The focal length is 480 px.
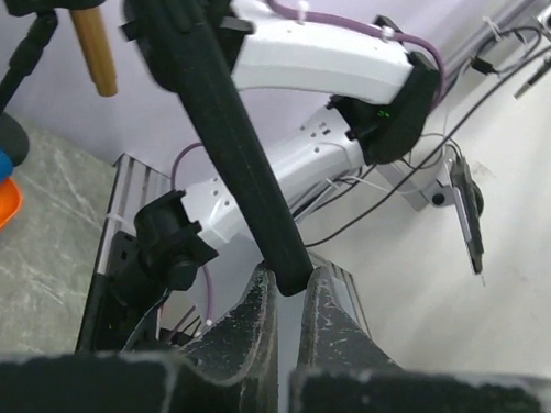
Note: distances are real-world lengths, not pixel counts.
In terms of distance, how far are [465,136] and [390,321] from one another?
0.645 metres

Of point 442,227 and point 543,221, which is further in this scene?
point 543,221

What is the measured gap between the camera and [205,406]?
0.043m

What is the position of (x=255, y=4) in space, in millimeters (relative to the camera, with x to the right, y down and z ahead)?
(-15, -158, 378)

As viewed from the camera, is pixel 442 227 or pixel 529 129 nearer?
pixel 529 129

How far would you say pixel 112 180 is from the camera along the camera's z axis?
0.736m

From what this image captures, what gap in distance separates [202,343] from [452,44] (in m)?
0.803

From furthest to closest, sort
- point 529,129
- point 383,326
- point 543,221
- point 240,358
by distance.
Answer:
1. point 383,326
2. point 543,221
3. point 529,129
4. point 240,358

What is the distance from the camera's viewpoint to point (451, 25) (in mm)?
774

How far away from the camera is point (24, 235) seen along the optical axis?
1.820ft

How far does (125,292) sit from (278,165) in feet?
0.764

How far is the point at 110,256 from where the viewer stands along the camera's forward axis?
0.616 meters

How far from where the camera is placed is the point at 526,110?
1036 millimetres

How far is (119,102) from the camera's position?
0.747m

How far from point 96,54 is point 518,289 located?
1447 millimetres

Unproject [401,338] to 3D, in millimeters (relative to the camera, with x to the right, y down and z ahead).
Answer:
(415, 434, 1513)

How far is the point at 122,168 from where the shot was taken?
0.769m

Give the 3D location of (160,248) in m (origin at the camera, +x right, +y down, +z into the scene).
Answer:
(-0.118, 0.044, 0.504)

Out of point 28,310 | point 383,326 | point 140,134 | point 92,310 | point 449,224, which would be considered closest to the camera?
point 28,310

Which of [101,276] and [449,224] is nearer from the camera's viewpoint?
[101,276]

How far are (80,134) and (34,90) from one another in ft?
0.285

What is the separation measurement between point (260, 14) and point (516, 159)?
3.197ft

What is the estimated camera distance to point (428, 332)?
60.20 inches
